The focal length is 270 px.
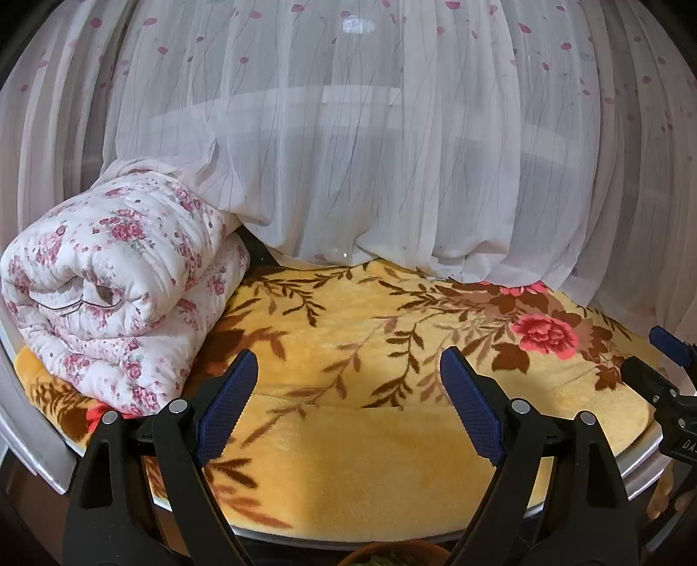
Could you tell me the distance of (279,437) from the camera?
11.42 inches

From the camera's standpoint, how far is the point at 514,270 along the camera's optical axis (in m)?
0.711

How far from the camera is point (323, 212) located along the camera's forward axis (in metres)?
0.650

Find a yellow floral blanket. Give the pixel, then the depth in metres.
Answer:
(348, 436), 0.301 metres

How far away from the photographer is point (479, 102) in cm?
52.8

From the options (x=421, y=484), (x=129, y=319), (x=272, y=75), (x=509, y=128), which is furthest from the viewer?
(x=509, y=128)

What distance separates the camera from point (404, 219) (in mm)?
655

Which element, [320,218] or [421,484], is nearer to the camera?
[421,484]

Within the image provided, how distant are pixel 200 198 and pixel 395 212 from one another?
46.5cm

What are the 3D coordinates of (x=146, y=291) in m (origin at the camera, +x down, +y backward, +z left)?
(0.011, -0.262, 0.254)

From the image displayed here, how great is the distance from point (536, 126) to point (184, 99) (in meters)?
0.973

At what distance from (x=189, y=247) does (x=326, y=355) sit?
0.301 m

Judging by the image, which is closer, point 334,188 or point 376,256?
point 334,188

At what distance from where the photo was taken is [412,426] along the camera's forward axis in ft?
1.044

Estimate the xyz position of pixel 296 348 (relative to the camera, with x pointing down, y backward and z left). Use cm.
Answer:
(11.8, -46.7, 9.8)

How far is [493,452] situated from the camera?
0.201ft

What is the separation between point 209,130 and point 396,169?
1.519 feet

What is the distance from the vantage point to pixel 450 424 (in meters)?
0.315

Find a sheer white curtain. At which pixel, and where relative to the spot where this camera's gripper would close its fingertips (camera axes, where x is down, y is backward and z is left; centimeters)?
(370, 152), offset (-34.6, -45.6, -4.7)
